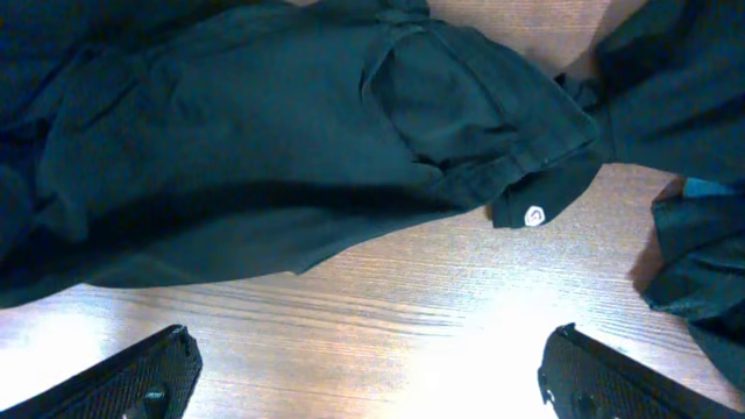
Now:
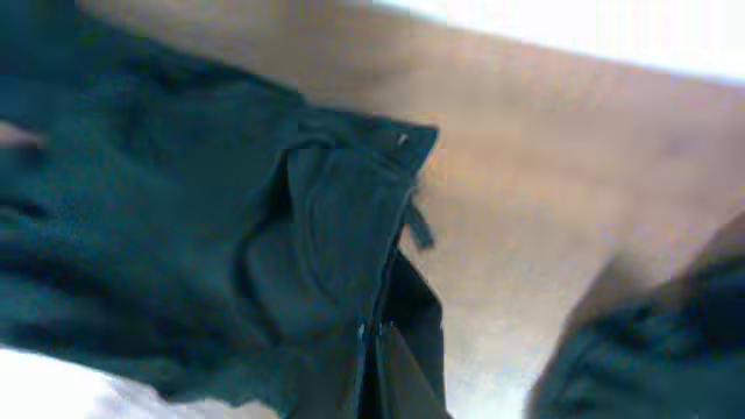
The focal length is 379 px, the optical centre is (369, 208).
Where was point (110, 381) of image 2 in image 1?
[128, 296]
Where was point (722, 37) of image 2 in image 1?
out of view
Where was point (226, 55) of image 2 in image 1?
out of view
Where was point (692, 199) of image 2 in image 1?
out of view
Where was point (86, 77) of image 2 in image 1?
out of view
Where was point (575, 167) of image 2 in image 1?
out of view
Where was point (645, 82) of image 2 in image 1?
out of view
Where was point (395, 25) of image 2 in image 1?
out of view
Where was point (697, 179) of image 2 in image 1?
out of view
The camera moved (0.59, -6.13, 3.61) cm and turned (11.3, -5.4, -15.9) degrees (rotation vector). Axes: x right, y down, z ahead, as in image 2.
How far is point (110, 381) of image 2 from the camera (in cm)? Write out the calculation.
Match in image 1: (128, 296)
Lens distortion: small
With the camera's turn undone = (128, 296) rotated by (-11.3, 5.4, 15.9) degrees = (141, 305)
Parallax in y = 305 - 381 = -76 px
Pixels from centre = 305 - 208 = 97 px
Depth = (focal length · move down - pixels from centre · move ahead) / parallax = (379 · (-6.13) - 97 · 3.61) / (-76) = (-2323.27 - 350.17) / (-76) = -2673.44 / (-76) = 35.2 cm
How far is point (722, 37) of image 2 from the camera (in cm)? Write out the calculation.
Match in image 1: out of view, so can't triangulate
Estimated depth ≈ 25.9 cm
